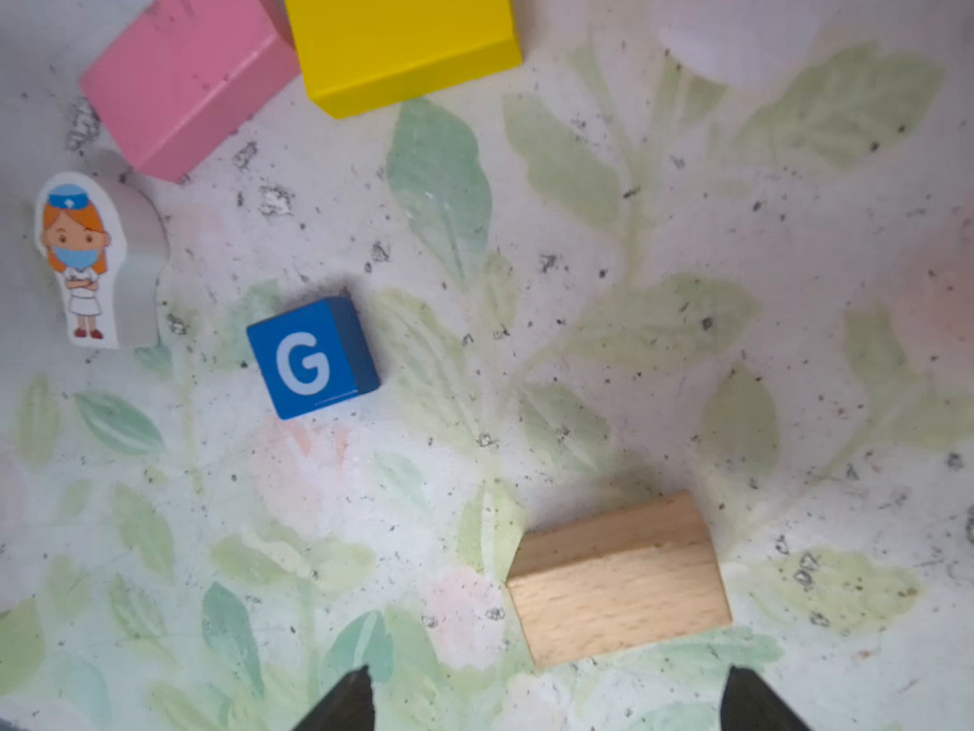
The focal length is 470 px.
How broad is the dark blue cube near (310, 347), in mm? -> 33 millimeters
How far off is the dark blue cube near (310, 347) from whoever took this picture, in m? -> 0.146 meters
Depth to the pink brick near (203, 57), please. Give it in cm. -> 13.5 centimeters
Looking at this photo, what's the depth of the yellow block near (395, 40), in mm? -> 128 millimeters
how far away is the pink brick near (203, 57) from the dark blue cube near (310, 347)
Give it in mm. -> 81 millimeters
